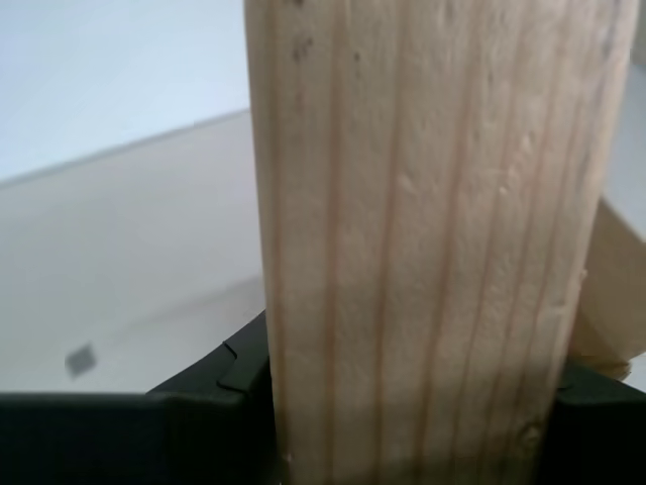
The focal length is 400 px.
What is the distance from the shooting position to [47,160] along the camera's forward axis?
470mm

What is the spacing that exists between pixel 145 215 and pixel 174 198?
0.039 metres

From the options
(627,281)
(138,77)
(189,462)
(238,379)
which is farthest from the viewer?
(138,77)

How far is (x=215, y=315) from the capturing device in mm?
422

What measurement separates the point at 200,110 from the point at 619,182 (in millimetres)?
644

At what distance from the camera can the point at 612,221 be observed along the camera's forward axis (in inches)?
13.86

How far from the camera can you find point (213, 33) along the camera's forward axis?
0.452 meters

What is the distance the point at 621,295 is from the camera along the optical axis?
358 mm

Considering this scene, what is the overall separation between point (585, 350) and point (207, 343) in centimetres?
38.3

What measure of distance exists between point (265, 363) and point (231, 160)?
1.597ft

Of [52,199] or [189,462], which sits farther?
[52,199]

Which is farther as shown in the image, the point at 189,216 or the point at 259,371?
the point at 189,216

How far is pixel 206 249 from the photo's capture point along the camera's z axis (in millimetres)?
455

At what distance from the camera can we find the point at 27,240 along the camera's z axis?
423 mm

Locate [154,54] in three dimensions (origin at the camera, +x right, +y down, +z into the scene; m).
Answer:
(-0.196, -0.213, 0.436)

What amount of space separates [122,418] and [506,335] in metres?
0.044

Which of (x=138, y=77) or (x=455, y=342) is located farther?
(x=138, y=77)

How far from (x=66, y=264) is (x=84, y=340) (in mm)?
88

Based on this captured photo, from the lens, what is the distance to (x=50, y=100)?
0.419 metres

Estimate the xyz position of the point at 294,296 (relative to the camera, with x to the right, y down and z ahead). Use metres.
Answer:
(-0.005, 0.006, 0.048)

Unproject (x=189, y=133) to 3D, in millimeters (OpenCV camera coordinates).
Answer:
(-190, -150, 528)

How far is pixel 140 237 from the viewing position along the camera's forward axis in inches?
17.62

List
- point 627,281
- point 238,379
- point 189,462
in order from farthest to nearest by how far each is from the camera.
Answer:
point 627,281
point 238,379
point 189,462
